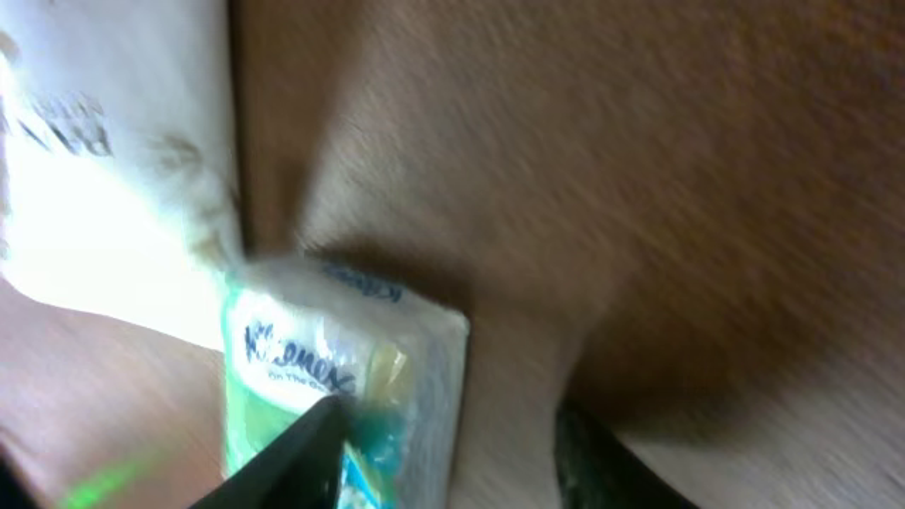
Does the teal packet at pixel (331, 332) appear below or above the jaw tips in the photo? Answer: above
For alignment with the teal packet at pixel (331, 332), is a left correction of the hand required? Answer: yes
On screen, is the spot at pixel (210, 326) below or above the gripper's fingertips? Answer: above
